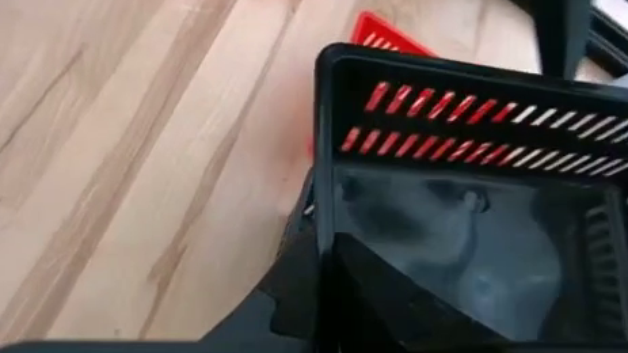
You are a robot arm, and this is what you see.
<question>Between the spot at (x=84, y=103) and the spot at (x=293, y=287), which is at greater depth?</question>
<answer>The spot at (x=84, y=103)</answer>
<question>Which is nearer to the camera, would you say: the spot at (x=602, y=99) or the spot at (x=220, y=98)?</question>
<answer>The spot at (x=602, y=99)</answer>
<question>Give me the range from the camera to the spot at (x=101, y=162). (Unit: millimetres)</question>
<answer>Around 258 mm</answer>
<question>depth from camera for the spot at (x=502, y=49)
(Unit: millimetres)</question>
<answer>Around 499 mm</answer>
<question>Tell me if the spot at (x=44, y=280) is nearer to the camera than 300 mm. Answer yes or no.</question>
<answer>Yes</answer>
<question>I'm wondering how far the spot at (x=220, y=98) is from the spot at (x=84, y=103). (Unit: millimetres)</question>
<answer>Around 91 mm</answer>
